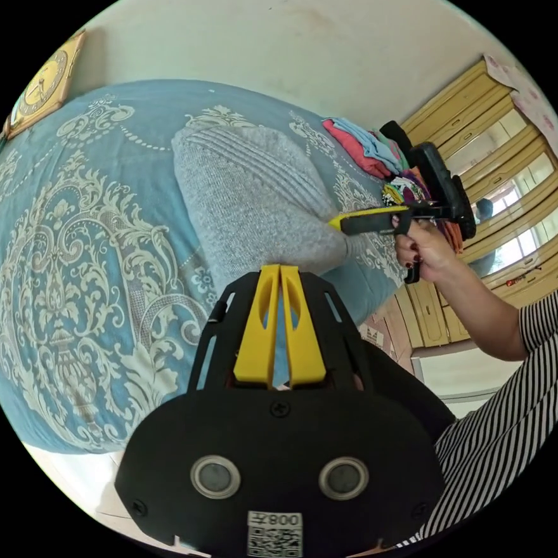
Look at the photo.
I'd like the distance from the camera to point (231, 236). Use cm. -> 19.3 cm
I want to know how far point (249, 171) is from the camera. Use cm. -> 22.7 cm
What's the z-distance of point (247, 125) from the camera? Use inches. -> 16.2 in
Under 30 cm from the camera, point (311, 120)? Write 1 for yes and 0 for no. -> 0
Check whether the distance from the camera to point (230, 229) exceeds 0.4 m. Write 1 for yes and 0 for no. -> 0
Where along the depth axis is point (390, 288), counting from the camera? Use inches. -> 17.2 in
